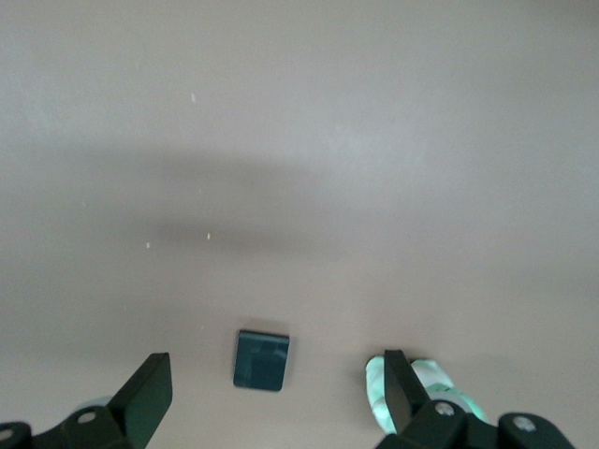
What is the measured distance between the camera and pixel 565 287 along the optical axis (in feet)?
1.660

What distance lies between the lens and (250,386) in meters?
0.518

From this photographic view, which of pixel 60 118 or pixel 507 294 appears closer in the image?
pixel 60 118

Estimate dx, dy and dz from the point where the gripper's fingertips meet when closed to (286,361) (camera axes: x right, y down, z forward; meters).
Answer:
(-0.011, 0.137, 0.359)

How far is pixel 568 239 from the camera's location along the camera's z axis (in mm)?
492

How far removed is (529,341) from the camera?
1.713 feet

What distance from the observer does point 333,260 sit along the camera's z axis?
493 mm

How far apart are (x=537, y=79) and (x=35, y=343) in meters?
0.763

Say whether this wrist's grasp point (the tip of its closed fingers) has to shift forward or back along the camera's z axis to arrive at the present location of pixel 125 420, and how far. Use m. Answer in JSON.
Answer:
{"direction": "back", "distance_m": 0.051}

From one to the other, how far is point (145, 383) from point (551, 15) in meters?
0.565

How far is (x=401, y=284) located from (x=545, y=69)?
1.071 feet

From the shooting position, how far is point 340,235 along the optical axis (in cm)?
48.6

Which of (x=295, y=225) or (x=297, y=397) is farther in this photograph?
(x=297, y=397)

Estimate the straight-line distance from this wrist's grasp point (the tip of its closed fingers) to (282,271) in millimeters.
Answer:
332

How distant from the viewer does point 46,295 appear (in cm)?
49.6

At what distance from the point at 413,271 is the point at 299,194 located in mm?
189

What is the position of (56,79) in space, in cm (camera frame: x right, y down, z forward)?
(-30.1, -18.0, 44.1)

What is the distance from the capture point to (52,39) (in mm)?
432

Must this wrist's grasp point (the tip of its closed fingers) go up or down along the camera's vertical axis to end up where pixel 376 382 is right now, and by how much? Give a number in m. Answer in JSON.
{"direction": "down", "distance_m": 0.147}

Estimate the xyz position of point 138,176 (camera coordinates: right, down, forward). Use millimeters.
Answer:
(-212, -64, 466)

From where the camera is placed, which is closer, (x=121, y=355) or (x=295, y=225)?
(x=295, y=225)

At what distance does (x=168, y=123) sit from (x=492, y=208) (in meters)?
0.436

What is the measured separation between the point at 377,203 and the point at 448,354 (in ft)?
0.817

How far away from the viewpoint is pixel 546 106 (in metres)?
0.456

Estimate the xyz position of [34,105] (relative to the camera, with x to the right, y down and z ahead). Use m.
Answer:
(-0.333, -0.150, 0.446)
